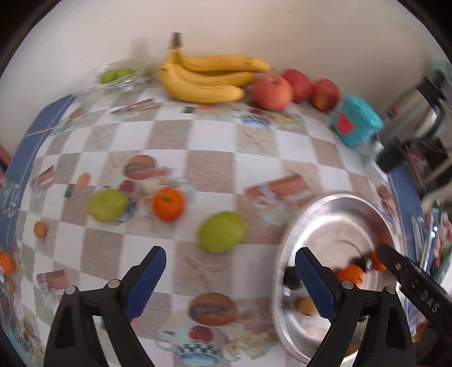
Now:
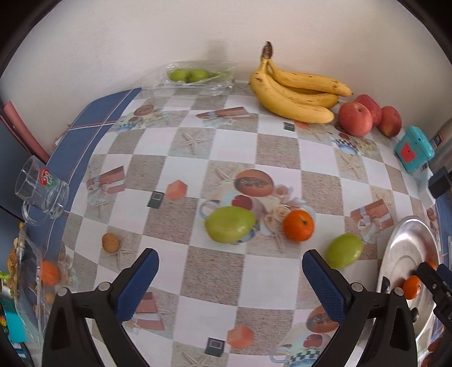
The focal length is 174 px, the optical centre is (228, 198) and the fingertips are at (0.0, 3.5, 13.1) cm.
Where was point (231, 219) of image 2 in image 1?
[103, 200]
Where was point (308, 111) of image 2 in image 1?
[209, 91]
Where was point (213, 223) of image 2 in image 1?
[93, 204]
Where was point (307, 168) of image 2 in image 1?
[195, 146]
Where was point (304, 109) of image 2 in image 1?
[206, 90]
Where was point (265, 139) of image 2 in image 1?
[160, 125]
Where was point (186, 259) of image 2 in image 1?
[83, 239]
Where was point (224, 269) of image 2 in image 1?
[108, 247]
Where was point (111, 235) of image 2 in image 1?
[40, 222]
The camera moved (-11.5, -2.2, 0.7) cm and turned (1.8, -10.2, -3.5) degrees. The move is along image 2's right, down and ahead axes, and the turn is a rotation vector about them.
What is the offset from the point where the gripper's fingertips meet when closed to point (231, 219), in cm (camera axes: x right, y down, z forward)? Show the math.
Same point in image 1: (103, 200)
Lens distortion: too large to triangulate
Estimated depth: about 17.5 cm
Right of the camera = (x - centre x) * depth / focal length = (231 - 228) * 17.5 / 174 = 0.3 cm
Down from the camera = (y - centre y) * depth / focal length = (219 - 198) * 17.5 / 174 = 2.1 cm
From the fingertips = (right, down, depth) - fingertips = (0.3, 2.1, 17.5) - (0.0, 3.5, 13.1) = (0.3, -1.4, 4.4) cm
Between the fingers? no
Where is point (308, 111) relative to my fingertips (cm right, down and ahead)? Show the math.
Same point in image 1: (209, 91)
Lens distortion: too large to triangulate
Estimated depth: about 25.3 cm
Right of the camera: about 13.9 cm
Down from the camera: about -15.1 cm
From the fingertips = (right, down, depth) - fingertips = (13.9, -15.1, 25.3) - (0.0, 3.5, 13.1) = (13.9, -18.6, 12.2) cm
Between the fingers? no
